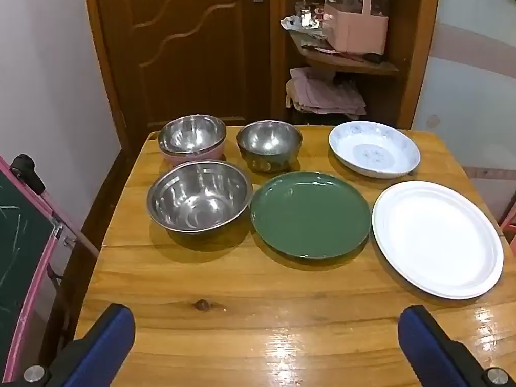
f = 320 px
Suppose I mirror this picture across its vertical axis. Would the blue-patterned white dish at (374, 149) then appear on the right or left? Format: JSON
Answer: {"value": "left"}
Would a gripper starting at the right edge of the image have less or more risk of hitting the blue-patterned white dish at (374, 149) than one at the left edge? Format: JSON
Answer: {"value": "more"}
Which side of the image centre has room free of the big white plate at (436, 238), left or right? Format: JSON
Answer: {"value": "left"}
